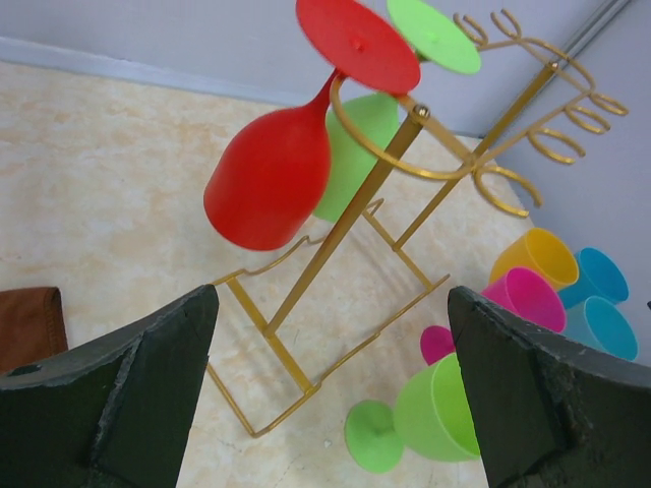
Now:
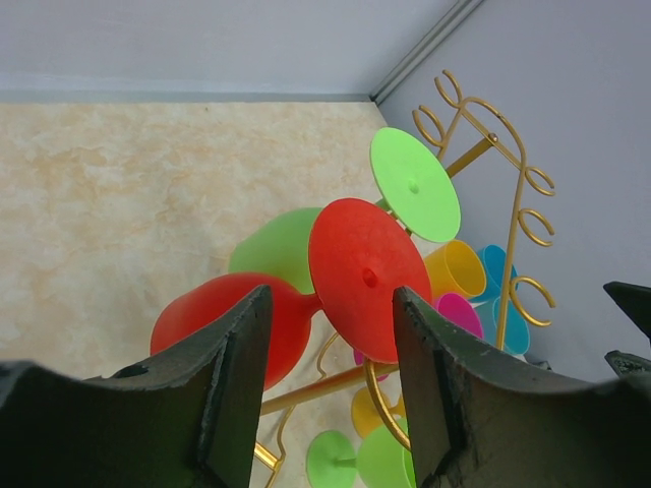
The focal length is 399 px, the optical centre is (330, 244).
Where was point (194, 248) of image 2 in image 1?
hidden
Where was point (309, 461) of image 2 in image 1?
[349, 422]
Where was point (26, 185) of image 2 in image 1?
[169, 138]
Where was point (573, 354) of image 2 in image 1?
out of view
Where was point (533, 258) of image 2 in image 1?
out of view
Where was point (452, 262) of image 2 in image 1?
[539, 255]
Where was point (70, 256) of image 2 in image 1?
[184, 189]
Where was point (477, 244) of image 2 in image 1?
hidden
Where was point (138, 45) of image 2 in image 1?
[270, 58]
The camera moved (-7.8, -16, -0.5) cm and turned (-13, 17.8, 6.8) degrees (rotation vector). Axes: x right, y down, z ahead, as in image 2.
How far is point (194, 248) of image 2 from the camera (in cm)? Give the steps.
Same point in image 1: hidden, so can't triangulate
Estimated depth ~ 50.3 cm
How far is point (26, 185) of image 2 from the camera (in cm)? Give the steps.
Same point in image 1: (169, 138)
Lens distortion: small
Without the rotation = (169, 138) rotated by (13, -17.8, -6.8) degrees = (-54, 31)
Parallax in y = 31 - 185 = -154 px
Pixels from centre = 31 - 244 = -213 px
Depth = (focal length * move down - pixels from centre * move ahead) / parallax = (399 * (-16) - (-213) * (-0.5)) / (-154) = (-6384 - 106.5) / (-154) = -6490.5 / (-154) = 42.1 cm
